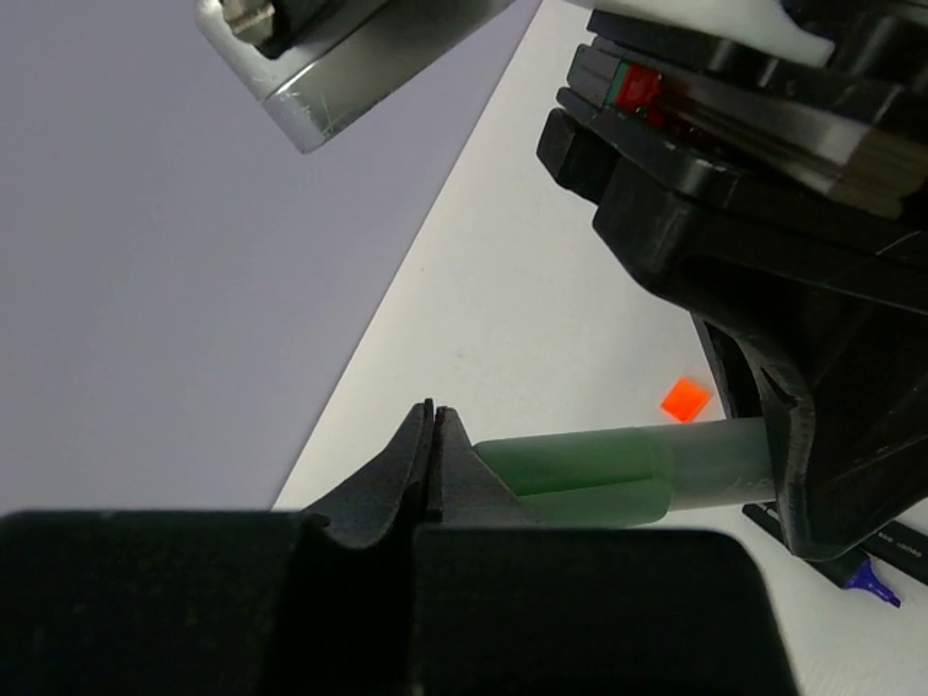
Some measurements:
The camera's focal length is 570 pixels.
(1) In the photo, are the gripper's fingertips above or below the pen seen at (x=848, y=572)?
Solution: Above
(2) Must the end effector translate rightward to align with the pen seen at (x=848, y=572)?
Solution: Yes
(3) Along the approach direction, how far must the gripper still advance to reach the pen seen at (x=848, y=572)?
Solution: ~1.6in
